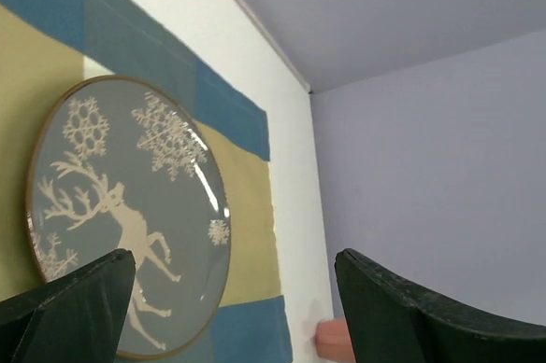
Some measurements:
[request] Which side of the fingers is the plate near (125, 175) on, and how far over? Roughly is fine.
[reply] 86 mm to the left
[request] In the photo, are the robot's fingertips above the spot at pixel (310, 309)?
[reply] yes
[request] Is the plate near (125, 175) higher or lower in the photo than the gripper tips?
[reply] higher
